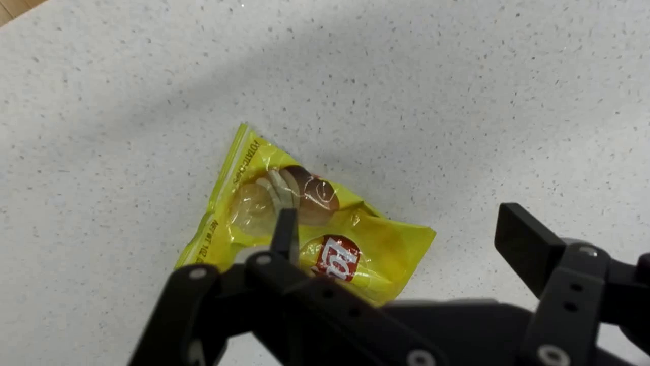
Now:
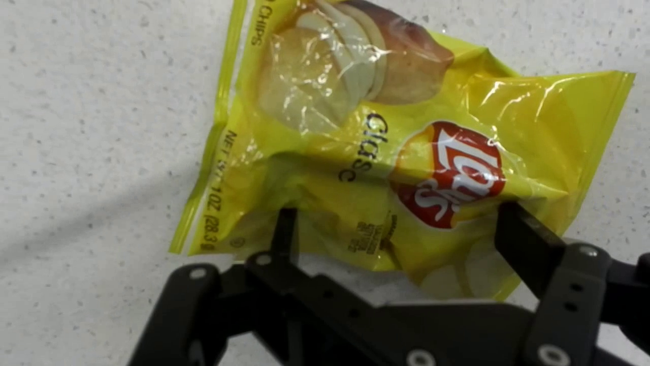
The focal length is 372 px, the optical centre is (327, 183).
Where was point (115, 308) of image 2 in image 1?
[153, 254]
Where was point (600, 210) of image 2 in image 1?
[463, 191]
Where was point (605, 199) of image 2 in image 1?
[466, 184]
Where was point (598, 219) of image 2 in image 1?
[462, 196]
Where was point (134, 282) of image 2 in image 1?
[165, 238]
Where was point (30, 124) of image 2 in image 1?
[93, 143]
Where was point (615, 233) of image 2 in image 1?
[472, 204]
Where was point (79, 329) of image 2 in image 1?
[130, 266]
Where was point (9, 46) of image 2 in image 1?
[77, 96]
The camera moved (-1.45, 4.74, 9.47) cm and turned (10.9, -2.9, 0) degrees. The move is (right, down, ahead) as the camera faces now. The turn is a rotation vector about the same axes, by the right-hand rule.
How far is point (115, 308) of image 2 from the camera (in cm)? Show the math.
In image 1: (153, 254)
Lens distortion: small
Corrected for the turn = (153, 254) rotated by (-10.9, 2.9, 0) degrees = (166, 329)
Disparity in x = 166 - 115 = 51 px
Pixels from centre = 166 - 327 = -161 px
Depth = (focal length * move right - pixels from centre * move ahead) / disparity = (372 * (-1.45) - (-161) * 9.47) / 51 = (-539.4 - (-1524.67)) / 51 = 985.27 / 51 = 19.3 cm
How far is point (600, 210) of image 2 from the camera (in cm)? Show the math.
In image 1: (463, 191)
Lens distortion: small
Corrected for the turn = (463, 191) rotated by (-10.9, 2.9, 0) degrees = (488, 264)
Disparity in x = 488 - 600 = -112 px
Pixels from centre = 488 - 327 = 161 px
Depth = (focal length * move right - pixels from centre * move ahead) / disparity = (372 * (-1.45) - 161 * 9.47) / (-112) = (-539.4 - 1524.67) / (-112) = -2064.07 / (-112) = 18.4 cm
